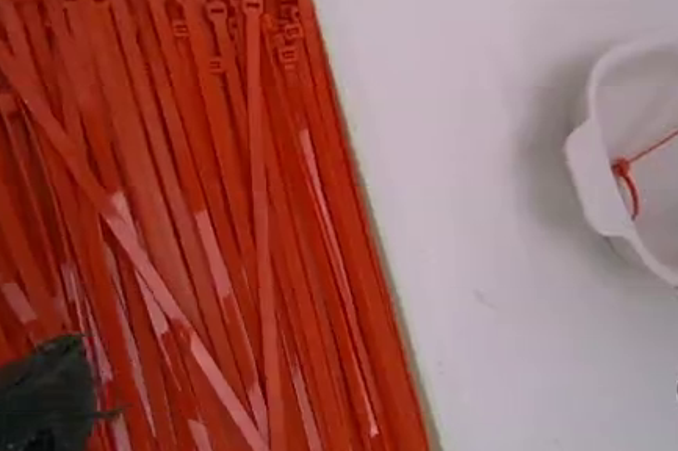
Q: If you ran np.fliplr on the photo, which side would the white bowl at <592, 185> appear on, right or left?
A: Left
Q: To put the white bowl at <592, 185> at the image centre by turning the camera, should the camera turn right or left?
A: Right
